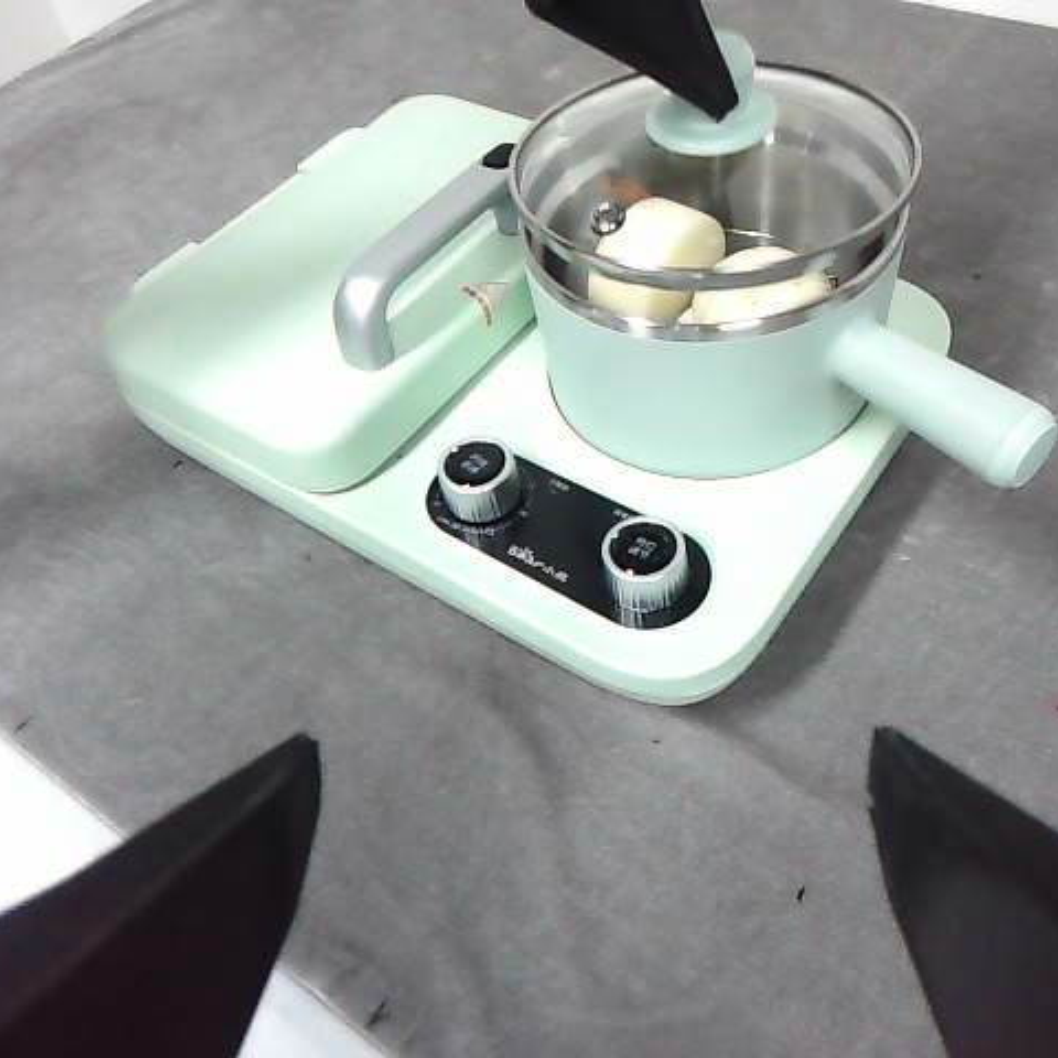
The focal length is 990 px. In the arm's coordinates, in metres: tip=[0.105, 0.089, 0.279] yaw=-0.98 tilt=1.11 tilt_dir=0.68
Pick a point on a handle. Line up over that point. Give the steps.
Handle: pixel (964, 413)
Going straight down, the gripper lands: below the image
Gap right in the image ≈ 0.108 m
Gap up in the image ≈ 0.204 m
Image right, in the arm's axes = (cos(yaw), sin(yaw)) = (cos(-0.98), sin(-0.98)) = (0.557, -0.830)
Image up, in the arm's axes = (-sin(yaw), cos(yaw)) = (0.830, 0.557)
Move = gap right × image right + gap up × image up = 0.108 × (0.557, -0.830) + 0.204 × (0.830, 0.557) = (0.229, 0.024) m
New position = tip + move = (0.105, 0.089) + (0.229, 0.024) = (0.334, 0.113) m
Distance to move = √(0.229² + 0.024²) = 0.230 m
Lined up already (within 0.02 m)? 0.230 ≥ 0.02, so no
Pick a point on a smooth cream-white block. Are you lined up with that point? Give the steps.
Smooth cream-white block: pixel (666, 232)
Going straight down, the gripper lands: below the image
Gap right in the image ≈ 0.010 m
Gap up in the image ≈ 0.279 m
Image right, in the arm's axes = (cos(yaw), sin(yaw)) = (cos(-0.98), sin(-0.98)) = (0.557, -0.830)
Image up, in the arm's axes = (-sin(yaw), cos(yaw)) = (0.830, 0.557)
Move = gap right × image right + gap up × image up = 0.010 × (0.557, -0.830) + 0.279 × (0.830, 0.557) = (0.237, 0.147) m
New position = tip + move = (0.105, 0.089) + (0.237, 0.147) = (0.342, 0.236) m
Distance to move = √(0.237² + 0.147²) = 0.279 m
Lined up (within 0.02 m)? 0.279 ≥ 0.02, so no
